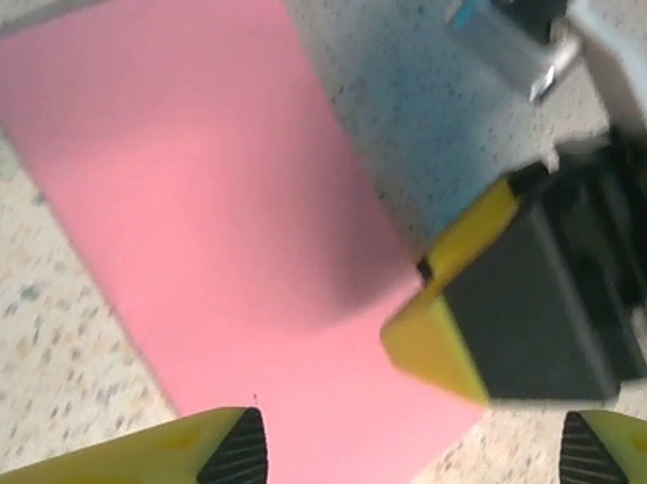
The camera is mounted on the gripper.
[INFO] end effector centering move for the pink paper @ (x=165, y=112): Left: 0.080 m; up: 0.007 m
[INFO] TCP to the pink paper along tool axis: 0.127 m
